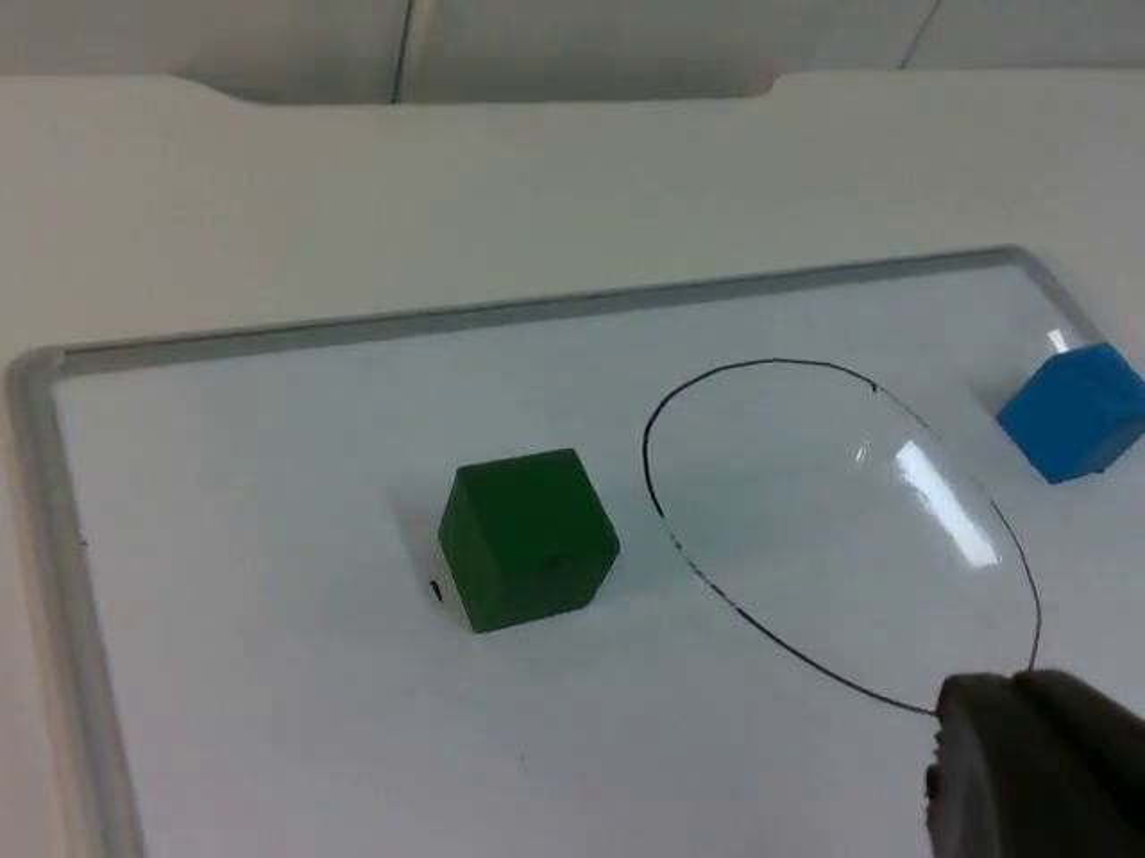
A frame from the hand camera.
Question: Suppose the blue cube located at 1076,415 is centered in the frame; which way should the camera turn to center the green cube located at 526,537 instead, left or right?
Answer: Left

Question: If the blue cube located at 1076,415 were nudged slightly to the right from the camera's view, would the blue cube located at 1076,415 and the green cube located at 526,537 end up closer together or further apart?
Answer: Further apart

